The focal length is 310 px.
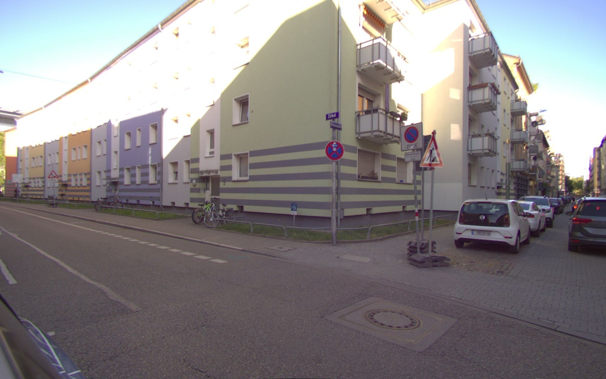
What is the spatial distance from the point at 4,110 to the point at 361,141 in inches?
3881

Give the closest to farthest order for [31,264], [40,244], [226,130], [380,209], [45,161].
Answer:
1. [31,264]
2. [40,244]
3. [380,209]
4. [226,130]
5. [45,161]

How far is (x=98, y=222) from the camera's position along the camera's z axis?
1713 cm

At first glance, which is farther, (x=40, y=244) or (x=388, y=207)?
(x=388, y=207)

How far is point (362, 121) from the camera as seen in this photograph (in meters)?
12.9

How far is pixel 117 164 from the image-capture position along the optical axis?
86.7 ft

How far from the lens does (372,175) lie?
14540 millimetres

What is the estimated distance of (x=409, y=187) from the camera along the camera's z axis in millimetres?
17451

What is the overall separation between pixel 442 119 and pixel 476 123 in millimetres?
3491

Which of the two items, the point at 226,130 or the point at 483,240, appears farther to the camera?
the point at 226,130

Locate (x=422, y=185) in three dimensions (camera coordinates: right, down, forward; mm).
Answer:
(7382, -153, 18772)

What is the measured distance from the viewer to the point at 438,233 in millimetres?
13176

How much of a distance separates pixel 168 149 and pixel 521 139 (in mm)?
30888

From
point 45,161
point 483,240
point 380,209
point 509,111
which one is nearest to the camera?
point 483,240

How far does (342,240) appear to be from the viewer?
10.1 meters

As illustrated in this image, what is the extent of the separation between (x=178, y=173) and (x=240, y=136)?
624cm

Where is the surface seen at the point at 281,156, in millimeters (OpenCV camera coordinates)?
(-715, -1335, 13442)

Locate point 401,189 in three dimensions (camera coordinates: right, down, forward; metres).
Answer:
(5.49, 0.06, 16.68)

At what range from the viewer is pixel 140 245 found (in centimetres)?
989

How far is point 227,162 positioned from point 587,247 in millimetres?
13881

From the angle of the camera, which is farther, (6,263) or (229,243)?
(229,243)

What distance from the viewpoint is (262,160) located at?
46.8 feet

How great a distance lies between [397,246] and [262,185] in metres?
6.76
